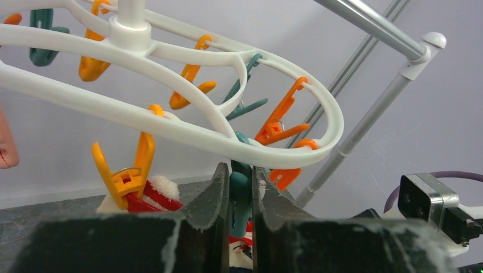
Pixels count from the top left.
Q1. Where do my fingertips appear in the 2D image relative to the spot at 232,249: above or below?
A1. Above.

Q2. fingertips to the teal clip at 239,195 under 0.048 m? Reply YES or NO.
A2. YES.

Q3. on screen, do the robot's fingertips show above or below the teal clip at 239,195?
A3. Above.

